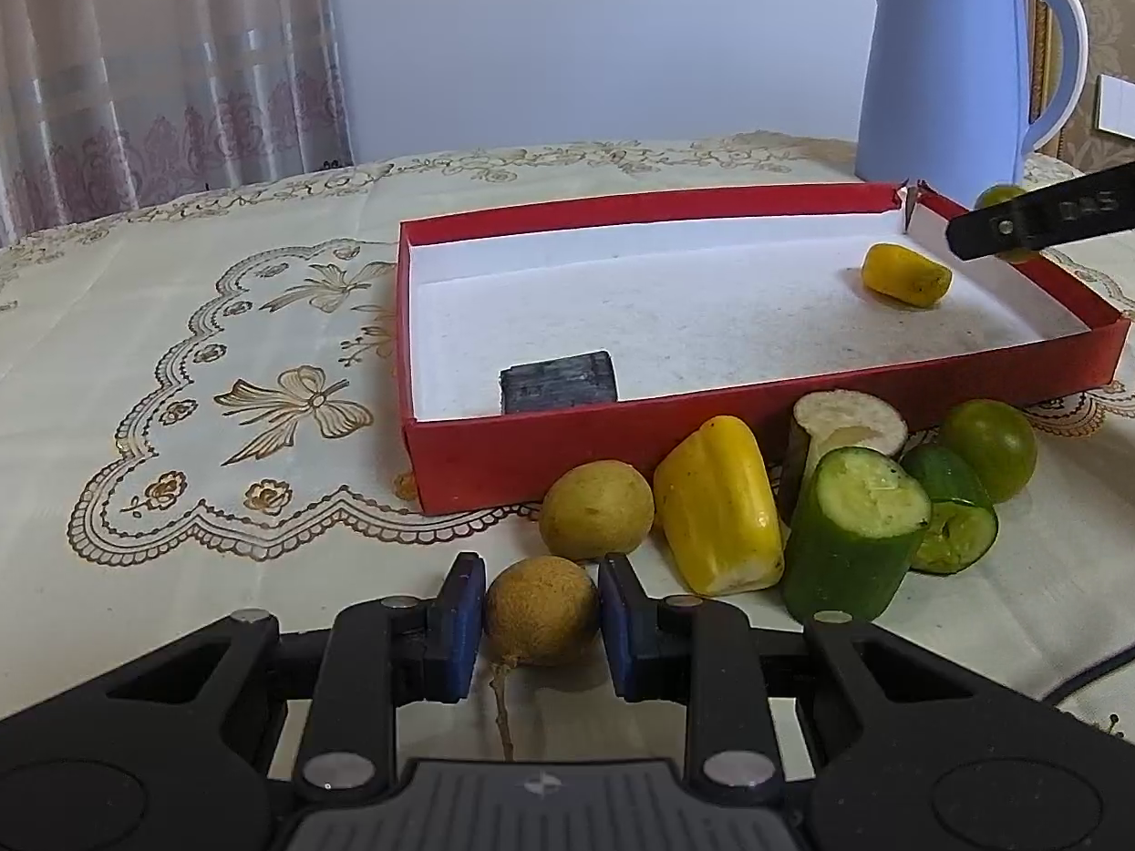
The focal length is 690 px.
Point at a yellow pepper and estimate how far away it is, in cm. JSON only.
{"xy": [710, 489], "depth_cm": 17.0}
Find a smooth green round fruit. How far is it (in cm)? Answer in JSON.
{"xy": [989, 435], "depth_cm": 17.8}
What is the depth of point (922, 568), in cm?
16.9
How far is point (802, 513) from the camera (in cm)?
15.6
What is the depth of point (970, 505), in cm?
15.5
